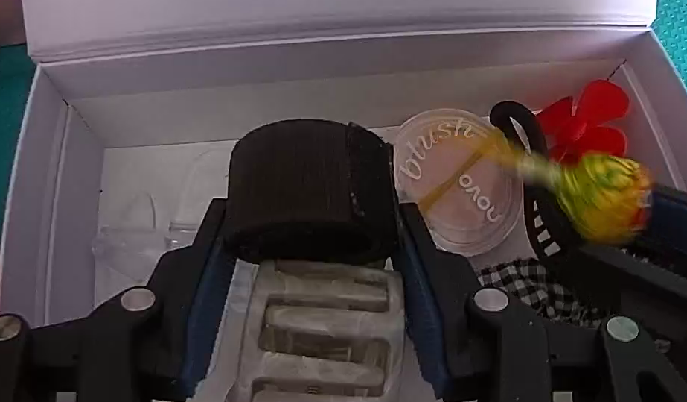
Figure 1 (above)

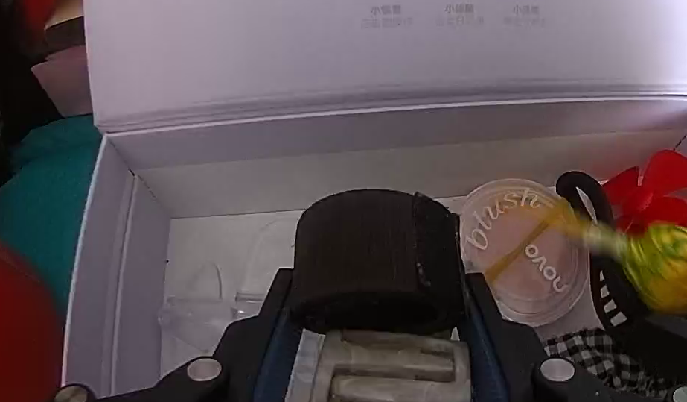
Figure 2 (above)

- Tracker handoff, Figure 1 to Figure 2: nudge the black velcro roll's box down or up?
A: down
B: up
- A: down
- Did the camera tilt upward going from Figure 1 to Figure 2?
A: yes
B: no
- A: yes
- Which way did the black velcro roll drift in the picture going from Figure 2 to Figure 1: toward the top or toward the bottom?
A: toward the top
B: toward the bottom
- A: toward the top
